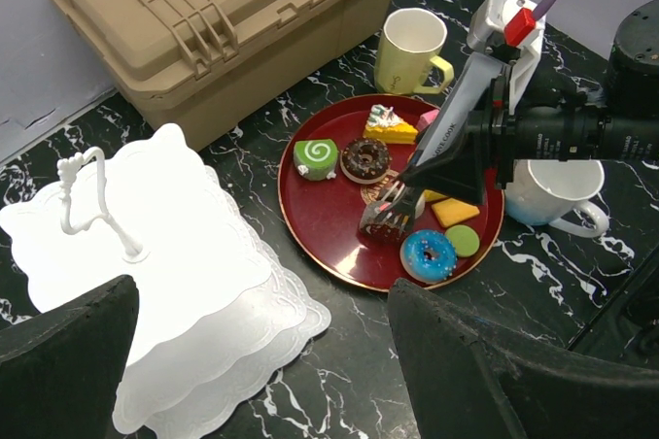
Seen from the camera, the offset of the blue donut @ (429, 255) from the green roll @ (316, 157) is 14 cm right, 13 cm down and 4 cm back.
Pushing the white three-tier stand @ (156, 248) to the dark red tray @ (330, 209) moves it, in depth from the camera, farther
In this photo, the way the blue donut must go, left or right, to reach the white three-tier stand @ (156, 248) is left.
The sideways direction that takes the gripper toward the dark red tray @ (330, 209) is right.
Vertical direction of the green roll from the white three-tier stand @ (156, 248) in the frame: up
